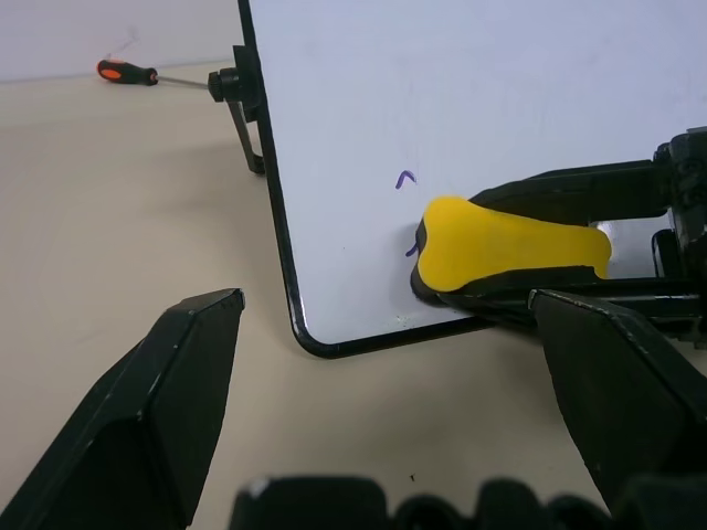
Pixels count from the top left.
Pixel (584, 77) appears at a camera distance of 0.20 m.
Of pixel (201, 349) and the drawings located at (409, 176), the camera is farther from the drawings located at (409, 176).
Pixel (405, 179) lies at roughly 0.18 m from the camera.
The distance between the lens and pixel (329, 134) is 0.18 m.
The straight-line distance between pixel (329, 134) and the drawings located at (409, 176) is 0.04 m.
Measured from the camera, pixel (297, 129) is 0.18 m away.
Comparing how far pixel (346, 466) and pixel (341, 345) are from the camera, the nearer is pixel (346, 466).
